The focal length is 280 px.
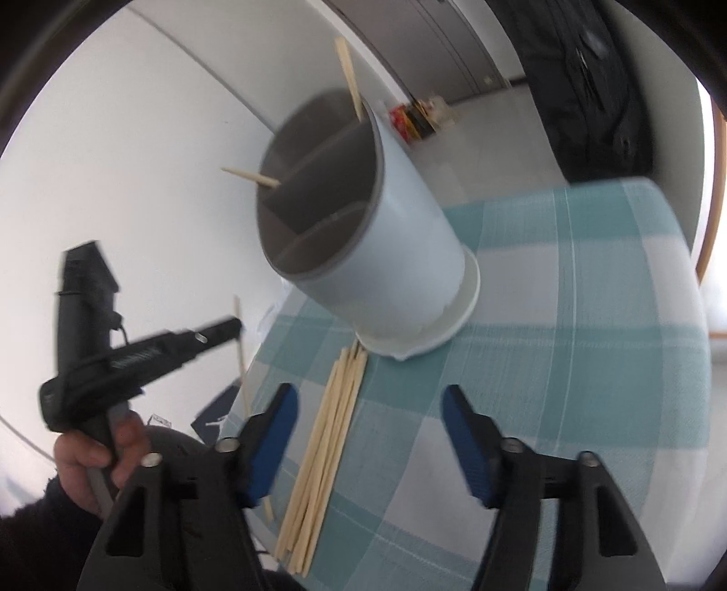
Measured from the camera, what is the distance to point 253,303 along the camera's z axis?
3.591ft

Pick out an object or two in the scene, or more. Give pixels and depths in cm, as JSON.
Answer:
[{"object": "chopsticks", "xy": [327, 437], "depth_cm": 20.2}]

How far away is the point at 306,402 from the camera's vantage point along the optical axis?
248 mm

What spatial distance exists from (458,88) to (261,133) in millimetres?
1719

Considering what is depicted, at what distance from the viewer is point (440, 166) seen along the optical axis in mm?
1254

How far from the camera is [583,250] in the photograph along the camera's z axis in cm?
16.0

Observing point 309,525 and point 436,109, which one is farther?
point 436,109

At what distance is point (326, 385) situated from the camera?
24.5cm

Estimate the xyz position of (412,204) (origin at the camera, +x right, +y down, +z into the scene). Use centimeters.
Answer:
(2.2, -5.8, 13.9)

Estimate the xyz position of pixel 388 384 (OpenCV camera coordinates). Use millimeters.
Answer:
(13, 52, 205)

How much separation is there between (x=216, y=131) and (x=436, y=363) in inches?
51.59

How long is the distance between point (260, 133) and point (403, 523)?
4.774 feet

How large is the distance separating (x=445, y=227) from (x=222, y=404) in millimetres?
1021

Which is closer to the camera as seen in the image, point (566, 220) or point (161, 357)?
point (161, 357)

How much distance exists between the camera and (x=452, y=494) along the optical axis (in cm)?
13.0

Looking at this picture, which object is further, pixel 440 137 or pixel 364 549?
pixel 440 137

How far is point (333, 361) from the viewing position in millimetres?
257

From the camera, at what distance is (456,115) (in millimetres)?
1555
